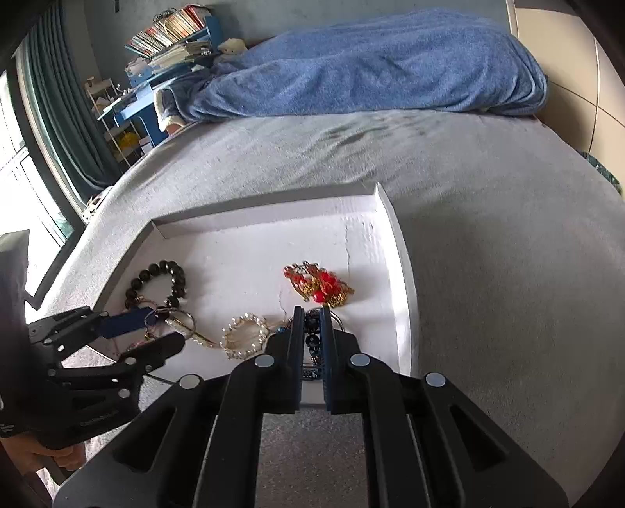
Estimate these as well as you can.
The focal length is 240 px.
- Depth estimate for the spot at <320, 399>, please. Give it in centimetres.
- 13.1 centimetres
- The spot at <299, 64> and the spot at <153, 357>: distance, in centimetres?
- 83.0 centimetres
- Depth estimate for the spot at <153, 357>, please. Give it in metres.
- 0.123 metres
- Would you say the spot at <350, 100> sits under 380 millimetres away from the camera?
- No
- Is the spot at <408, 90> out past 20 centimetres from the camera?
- Yes
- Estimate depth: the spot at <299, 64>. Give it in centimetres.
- 59.1 centimetres
